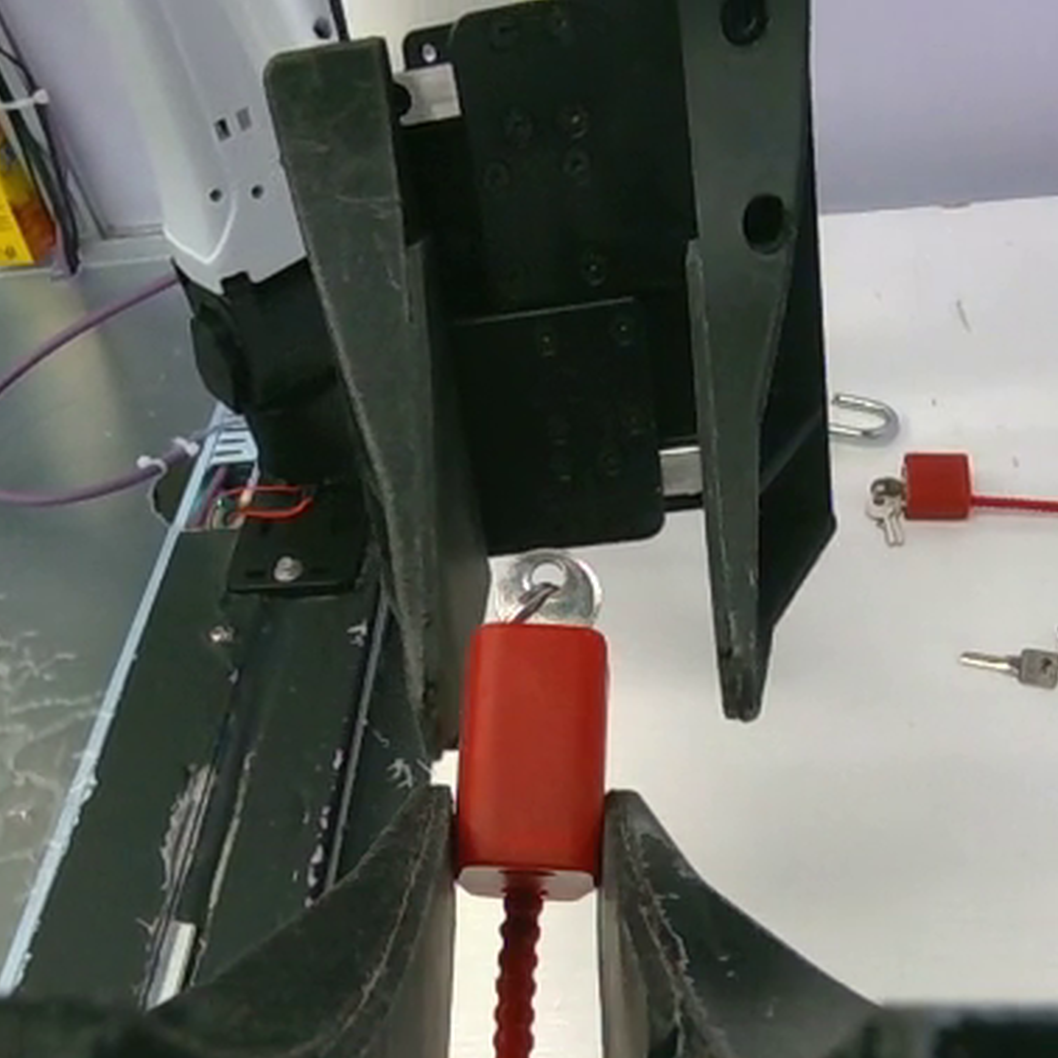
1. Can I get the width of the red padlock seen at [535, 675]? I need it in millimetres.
To grasp the red padlock seen at [535, 675], the gripper must open about 17 mm.
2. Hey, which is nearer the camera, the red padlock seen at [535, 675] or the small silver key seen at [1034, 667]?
Of the two, the red padlock seen at [535, 675] and the small silver key seen at [1034, 667], the one nearest the camera is the red padlock.
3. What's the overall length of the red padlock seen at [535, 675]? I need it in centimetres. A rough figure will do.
The longest measurement of the red padlock seen at [535, 675] is around 3 cm.
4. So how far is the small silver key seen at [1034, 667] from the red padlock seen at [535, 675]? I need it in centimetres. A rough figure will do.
Taking depth into account, the small silver key seen at [1034, 667] and the red padlock seen at [535, 675] are 41 cm apart.
